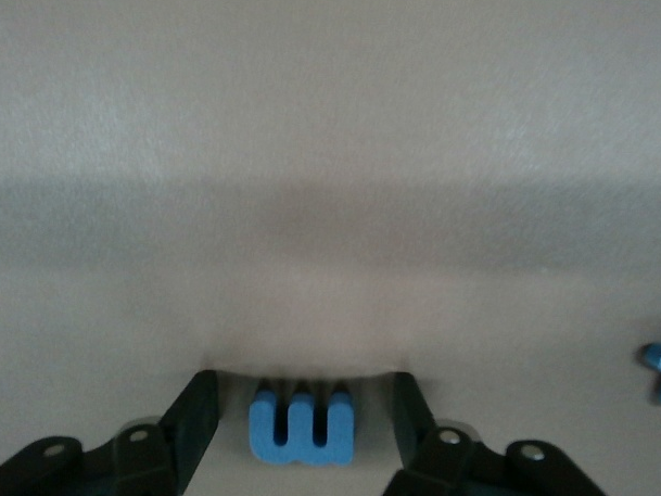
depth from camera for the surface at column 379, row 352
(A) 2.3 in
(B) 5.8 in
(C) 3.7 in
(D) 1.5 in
(B) 5.8 in

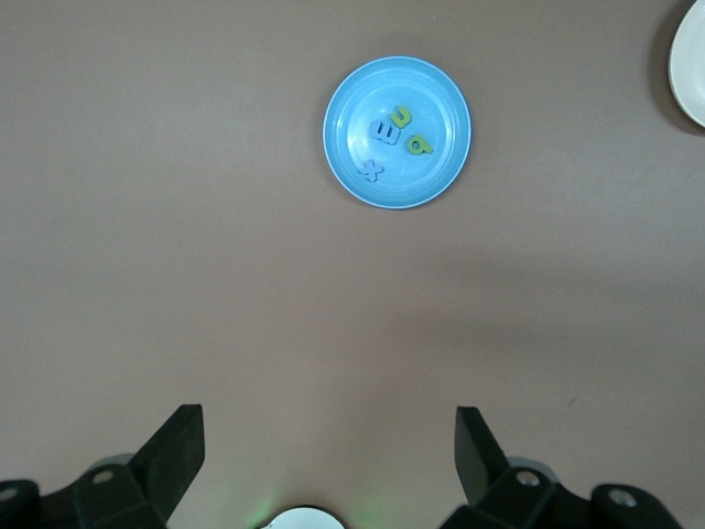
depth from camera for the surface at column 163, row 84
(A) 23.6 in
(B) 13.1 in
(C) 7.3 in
(A) 23.6 in

